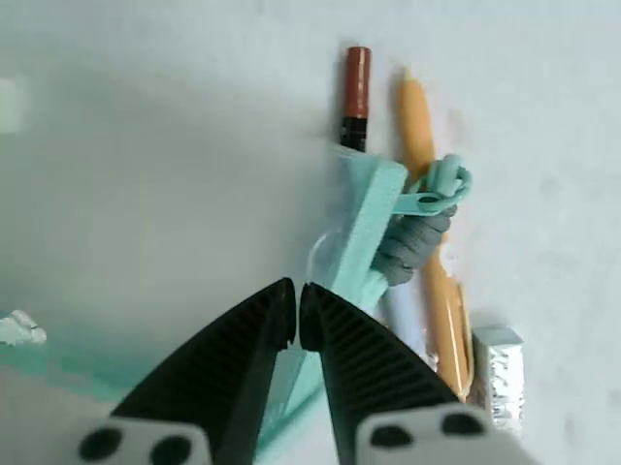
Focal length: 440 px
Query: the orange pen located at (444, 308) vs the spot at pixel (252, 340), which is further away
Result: The orange pen located at (444, 308).
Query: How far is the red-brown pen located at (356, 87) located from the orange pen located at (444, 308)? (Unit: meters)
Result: 0.095 m.
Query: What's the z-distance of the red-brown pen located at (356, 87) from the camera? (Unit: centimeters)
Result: 16.6 cm.
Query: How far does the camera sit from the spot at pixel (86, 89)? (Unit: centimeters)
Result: 16.8 cm.
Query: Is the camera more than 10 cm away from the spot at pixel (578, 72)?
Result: Yes.
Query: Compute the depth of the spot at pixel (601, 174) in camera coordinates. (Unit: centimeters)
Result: 17.7 cm.
